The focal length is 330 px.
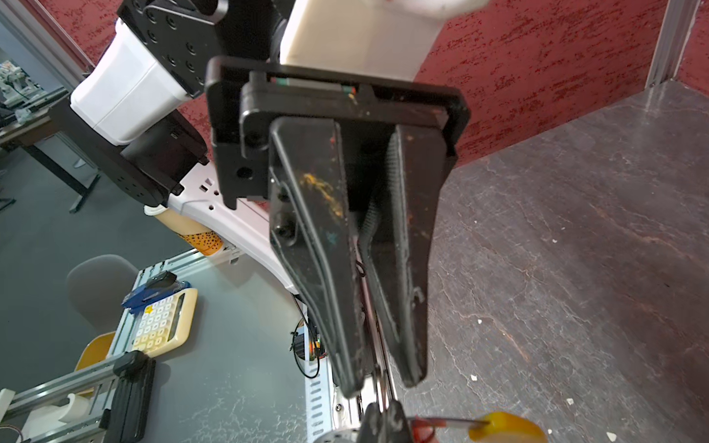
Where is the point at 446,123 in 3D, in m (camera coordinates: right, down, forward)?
(0.041, -0.040, 0.145)

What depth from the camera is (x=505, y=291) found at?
1.629ft

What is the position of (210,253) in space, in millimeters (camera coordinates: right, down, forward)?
(-346, 74, 825)

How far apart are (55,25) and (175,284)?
0.468 meters

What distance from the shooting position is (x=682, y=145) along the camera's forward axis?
541mm

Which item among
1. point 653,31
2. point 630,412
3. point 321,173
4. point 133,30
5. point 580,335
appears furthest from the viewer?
point 653,31

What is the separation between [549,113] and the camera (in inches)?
28.34

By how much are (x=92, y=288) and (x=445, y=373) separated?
1.033 m

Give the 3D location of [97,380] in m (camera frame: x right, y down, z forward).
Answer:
(-0.503, 0.294, 0.677)

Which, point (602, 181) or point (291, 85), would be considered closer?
point (291, 85)

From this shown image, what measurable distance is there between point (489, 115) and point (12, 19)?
79.4cm

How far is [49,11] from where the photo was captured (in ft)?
1.708

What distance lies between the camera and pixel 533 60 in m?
0.642

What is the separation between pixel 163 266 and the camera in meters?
0.867

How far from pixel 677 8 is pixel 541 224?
479 millimetres

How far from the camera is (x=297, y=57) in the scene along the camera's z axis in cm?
12.7

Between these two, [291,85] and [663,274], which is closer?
[291,85]

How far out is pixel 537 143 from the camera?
0.671m

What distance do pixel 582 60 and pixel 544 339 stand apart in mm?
550

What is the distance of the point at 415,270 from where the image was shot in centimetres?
10.5

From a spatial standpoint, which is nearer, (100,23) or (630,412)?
(630,412)

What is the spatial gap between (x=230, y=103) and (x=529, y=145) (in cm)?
70.0

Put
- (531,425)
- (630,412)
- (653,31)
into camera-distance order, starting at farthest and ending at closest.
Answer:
1. (653,31)
2. (630,412)
3. (531,425)
